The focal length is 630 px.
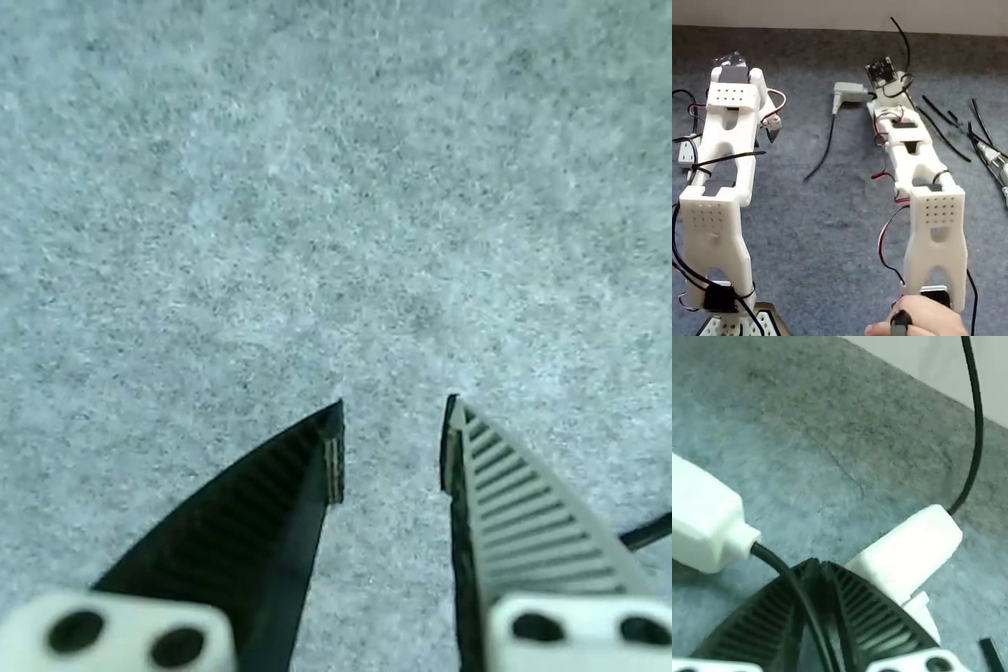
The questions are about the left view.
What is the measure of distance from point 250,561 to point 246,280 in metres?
0.075

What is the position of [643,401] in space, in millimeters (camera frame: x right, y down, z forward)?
(77, 16, 156)

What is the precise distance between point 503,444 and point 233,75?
0.090 meters

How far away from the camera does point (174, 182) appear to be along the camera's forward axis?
0.139m

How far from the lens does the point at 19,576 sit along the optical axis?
0.191m

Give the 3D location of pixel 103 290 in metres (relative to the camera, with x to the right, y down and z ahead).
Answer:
(-0.054, -0.011, 0.151)

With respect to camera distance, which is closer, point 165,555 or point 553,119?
point 165,555

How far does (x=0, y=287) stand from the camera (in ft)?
0.501

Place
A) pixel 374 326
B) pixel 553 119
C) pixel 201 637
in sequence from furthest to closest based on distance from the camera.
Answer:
pixel 374 326, pixel 553 119, pixel 201 637

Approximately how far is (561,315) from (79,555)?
149mm

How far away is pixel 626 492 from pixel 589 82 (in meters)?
0.105

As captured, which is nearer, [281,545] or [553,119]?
[281,545]

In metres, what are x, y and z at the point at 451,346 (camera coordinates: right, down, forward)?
(0.028, 0.003, 0.152)

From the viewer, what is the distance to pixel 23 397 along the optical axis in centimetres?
16.5

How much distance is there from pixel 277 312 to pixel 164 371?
0.109 feet

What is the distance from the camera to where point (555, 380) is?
154 millimetres

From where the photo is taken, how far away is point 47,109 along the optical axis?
135 millimetres

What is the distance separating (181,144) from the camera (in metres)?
0.136

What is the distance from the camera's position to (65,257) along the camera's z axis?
5.85 inches

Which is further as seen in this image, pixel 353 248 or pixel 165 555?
pixel 353 248

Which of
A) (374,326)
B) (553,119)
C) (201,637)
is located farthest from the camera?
(374,326)

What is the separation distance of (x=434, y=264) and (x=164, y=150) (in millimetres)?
64

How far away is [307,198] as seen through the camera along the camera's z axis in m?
0.139
